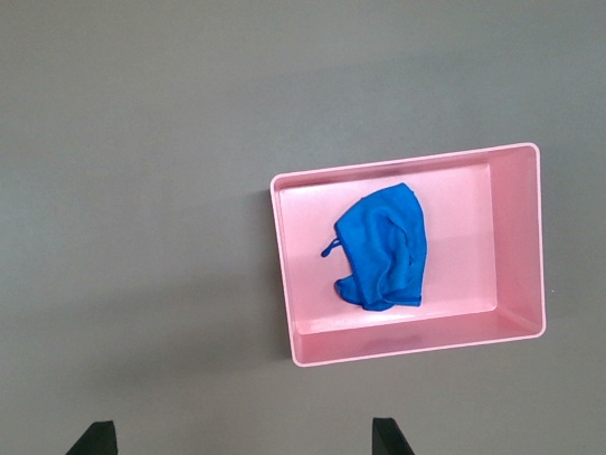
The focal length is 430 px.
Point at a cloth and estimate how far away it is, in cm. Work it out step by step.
Location: (380, 229)
Endpoints: (367, 196), (382, 310)
Size in pixels = √((382 - 367)² + (310 - 196)²) = 115 px
Real size ≈ 16.1 cm
Depth = focal length × real size / size in pixels = 430 × 16.1 / 115 = 60.2 cm
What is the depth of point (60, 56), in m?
0.58
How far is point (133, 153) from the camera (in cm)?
60.0
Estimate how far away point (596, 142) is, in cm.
59.3
